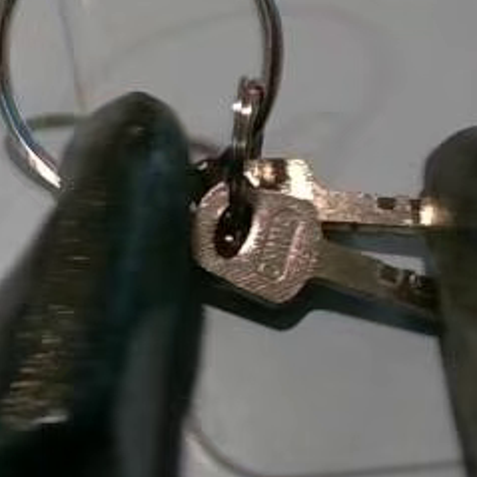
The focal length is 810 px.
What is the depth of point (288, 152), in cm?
11.2
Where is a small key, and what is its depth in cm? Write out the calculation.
Position in the image: (286, 174)
Edge pixels: (247, 172), (421, 229)
Apparent span = √((421 - 247)² + (229 - 172)²) = 183 px
Actual span ≈ 2.5 cm
Distance from the camera = focal length × actual span / apparent span = 810 × 2.5 / 183 = 11.1 cm
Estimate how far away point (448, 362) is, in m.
0.10
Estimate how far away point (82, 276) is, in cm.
7.8
